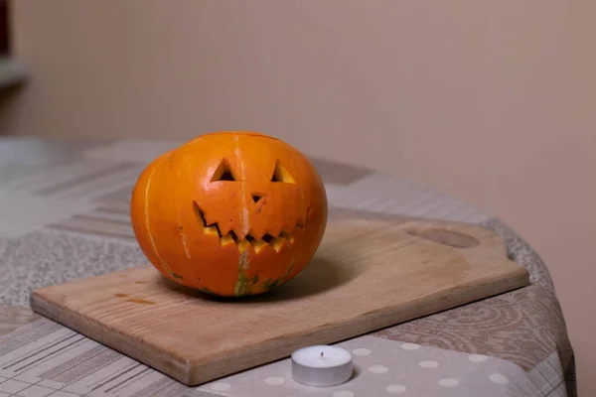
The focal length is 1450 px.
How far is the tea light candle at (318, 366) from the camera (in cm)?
96.8
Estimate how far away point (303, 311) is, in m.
1.085
